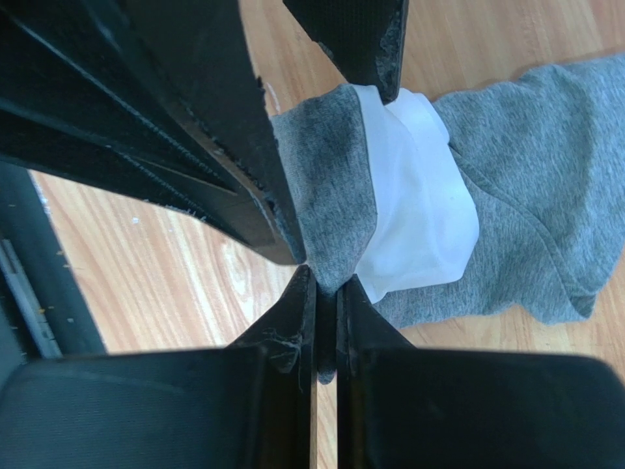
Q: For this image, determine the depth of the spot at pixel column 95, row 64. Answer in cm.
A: Roughly 6.3 centimeters.
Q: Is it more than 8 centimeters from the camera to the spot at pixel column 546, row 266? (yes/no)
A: yes
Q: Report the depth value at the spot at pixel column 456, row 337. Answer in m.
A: Depth: 0.195 meters.
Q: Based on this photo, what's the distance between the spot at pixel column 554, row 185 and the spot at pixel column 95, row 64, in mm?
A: Best guess: 171 millimeters.
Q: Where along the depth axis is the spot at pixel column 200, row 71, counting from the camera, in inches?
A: It's about 1.9 inches away.
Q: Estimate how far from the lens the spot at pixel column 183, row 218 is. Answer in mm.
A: 196 millimeters, roughly.
